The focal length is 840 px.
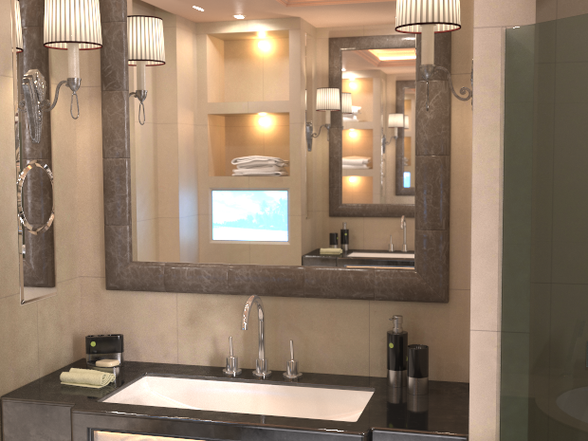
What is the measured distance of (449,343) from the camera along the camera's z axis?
8.38ft

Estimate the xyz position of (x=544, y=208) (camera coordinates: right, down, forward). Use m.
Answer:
(1.17, -0.06, 3.96)

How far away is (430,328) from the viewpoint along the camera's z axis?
257cm

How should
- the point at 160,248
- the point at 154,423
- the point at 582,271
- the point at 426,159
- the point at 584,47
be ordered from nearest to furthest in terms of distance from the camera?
the point at 154,423 → the point at 426,159 → the point at 160,248 → the point at 582,271 → the point at 584,47

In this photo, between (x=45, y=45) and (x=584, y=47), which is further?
(x=584, y=47)

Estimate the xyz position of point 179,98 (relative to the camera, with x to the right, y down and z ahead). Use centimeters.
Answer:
(-37, -39, 269)

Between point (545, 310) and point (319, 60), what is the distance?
1864 millimetres

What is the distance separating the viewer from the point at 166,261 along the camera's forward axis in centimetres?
275

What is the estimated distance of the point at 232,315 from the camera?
2.72m

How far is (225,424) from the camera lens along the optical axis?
2.17 m

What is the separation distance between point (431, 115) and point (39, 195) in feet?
4.00

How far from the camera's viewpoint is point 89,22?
2.46 meters

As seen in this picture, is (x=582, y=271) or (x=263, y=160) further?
(x=582, y=271)

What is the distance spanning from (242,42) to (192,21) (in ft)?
0.60

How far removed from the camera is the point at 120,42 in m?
2.72

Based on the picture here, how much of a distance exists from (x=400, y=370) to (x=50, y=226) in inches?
46.5

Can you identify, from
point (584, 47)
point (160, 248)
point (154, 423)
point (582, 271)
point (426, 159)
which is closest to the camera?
point (154, 423)

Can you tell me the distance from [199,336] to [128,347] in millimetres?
262

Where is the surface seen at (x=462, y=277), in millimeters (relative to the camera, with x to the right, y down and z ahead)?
(503, 171, 2531)

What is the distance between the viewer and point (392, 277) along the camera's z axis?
8.35ft

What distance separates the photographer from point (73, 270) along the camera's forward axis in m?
2.81

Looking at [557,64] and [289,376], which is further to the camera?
[557,64]

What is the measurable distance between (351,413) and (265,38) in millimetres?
1174
